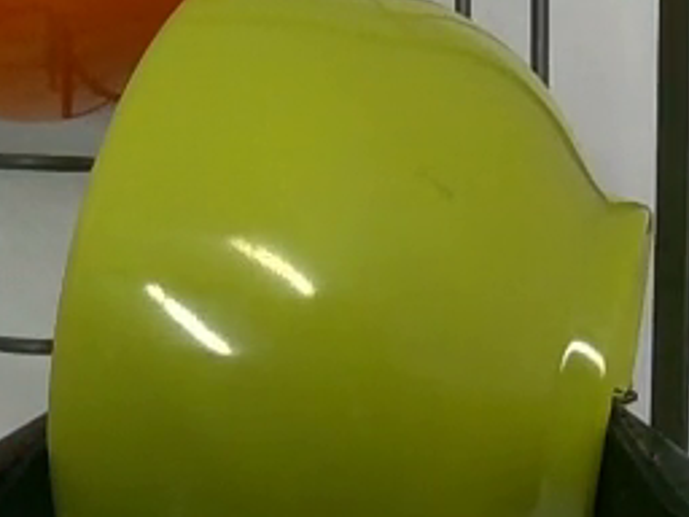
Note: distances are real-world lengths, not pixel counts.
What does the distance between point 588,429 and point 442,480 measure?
0.067 feet

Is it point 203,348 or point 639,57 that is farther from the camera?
point 639,57

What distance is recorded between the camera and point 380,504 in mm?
118

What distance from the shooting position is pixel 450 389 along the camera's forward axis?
11.9 centimetres

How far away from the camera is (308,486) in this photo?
0.116 m

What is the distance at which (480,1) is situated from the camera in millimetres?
290

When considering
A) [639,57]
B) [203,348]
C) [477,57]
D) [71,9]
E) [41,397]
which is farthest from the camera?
[639,57]

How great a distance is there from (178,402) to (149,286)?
1.3 centimetres

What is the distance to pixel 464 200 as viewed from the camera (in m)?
0.124

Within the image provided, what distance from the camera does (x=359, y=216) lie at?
118 millimetres

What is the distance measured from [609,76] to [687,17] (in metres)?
0.123

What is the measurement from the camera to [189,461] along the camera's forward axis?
11.4cm

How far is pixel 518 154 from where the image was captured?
132 mm

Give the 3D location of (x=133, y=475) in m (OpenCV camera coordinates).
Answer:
(-0.023, 0.024, 0.115)

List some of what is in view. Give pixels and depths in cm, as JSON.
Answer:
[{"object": "lime green bowl", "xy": [332, 327], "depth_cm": 11.5}]

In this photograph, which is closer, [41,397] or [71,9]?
[71,9]

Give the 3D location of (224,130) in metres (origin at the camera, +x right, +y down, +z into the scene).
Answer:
(-0.013, -0.014, 0.120)
